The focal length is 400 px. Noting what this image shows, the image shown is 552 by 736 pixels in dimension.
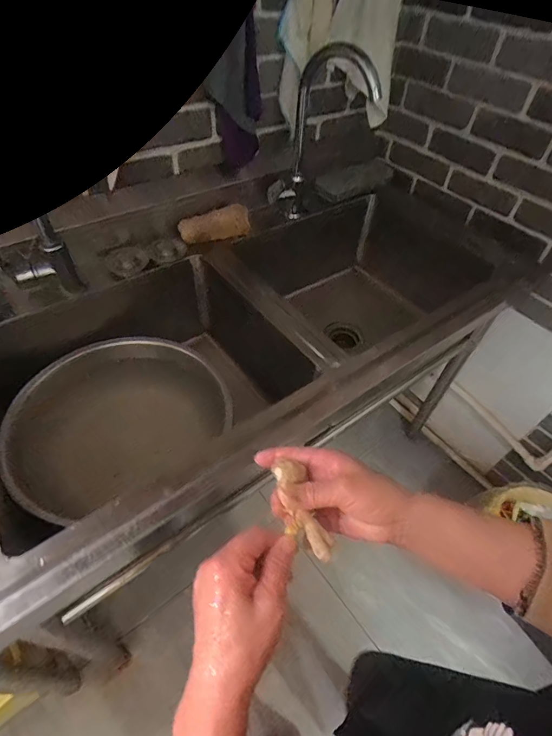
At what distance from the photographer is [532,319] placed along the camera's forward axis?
1.061 meters

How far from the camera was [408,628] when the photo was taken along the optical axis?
1.107m

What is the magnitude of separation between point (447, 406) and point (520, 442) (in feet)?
0.800

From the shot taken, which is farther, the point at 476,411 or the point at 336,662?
the point at 476,411

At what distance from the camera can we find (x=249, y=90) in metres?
0.781

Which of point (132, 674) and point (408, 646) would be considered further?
point (408, 646)

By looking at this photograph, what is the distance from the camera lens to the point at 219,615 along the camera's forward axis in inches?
10.93

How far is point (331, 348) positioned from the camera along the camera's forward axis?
2.332 ft

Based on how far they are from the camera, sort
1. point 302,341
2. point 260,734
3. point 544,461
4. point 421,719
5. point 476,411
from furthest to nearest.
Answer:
point 476,411, point 544,461, point 260,734, point 302,341, point 421,719

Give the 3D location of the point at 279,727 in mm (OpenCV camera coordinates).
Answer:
(8, 848, 936)

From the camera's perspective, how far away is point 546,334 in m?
1.046

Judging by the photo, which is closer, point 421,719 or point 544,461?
point 421,719

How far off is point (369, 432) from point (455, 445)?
0.305 m

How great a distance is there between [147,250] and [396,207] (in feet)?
2.735

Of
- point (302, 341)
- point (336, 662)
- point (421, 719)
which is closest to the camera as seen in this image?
point (421, 719)

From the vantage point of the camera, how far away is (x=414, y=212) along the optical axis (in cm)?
123.5

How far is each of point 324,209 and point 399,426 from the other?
836 millimetres

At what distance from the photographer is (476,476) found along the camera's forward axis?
54.98 inches

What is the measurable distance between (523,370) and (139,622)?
1.257 meters

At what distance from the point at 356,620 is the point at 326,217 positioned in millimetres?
1198

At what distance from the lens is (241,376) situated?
100.4 cm

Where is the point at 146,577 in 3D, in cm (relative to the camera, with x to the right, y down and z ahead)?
(-35.1, 57.0, 108.1)

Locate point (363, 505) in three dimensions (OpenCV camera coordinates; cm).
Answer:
(7.5, 11.8, 33.9)
